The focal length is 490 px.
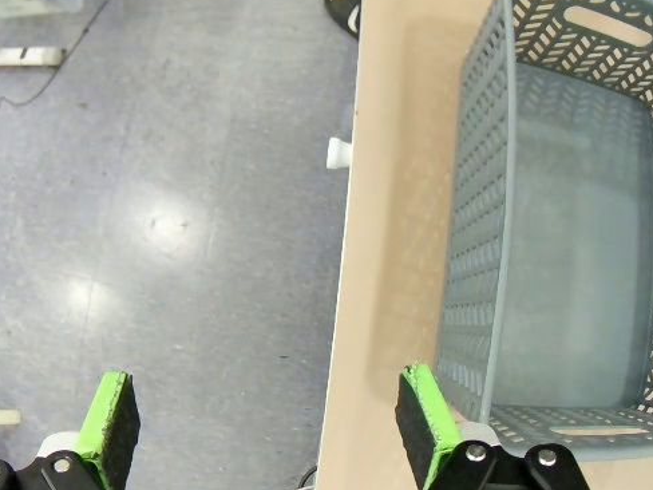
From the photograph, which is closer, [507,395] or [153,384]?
[507,395]

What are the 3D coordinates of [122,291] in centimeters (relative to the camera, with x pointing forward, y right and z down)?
(112.8, -50.4, 11.6)

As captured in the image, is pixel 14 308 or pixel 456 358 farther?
pixel 14 308

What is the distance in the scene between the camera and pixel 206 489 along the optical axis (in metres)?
1.064

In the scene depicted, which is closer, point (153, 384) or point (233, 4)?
point (153, 384)

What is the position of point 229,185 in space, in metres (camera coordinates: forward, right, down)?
(1.177, -0.239, -0.147)

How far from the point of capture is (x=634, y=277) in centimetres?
36.2

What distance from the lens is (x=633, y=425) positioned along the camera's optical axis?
0.282 metres

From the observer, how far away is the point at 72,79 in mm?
1208

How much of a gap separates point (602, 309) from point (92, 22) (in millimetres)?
1473

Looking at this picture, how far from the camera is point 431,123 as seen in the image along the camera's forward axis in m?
0.372

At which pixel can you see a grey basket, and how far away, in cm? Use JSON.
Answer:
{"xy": [576, 212], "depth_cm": 36.6}

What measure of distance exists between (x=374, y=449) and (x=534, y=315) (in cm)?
15.9

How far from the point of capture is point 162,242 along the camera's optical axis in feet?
3.771

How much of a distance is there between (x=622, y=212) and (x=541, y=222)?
0.088 m

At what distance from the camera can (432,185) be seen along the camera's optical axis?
14.35 inches

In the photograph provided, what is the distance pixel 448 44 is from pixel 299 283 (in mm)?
826

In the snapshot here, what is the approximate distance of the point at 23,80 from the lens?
1.204m
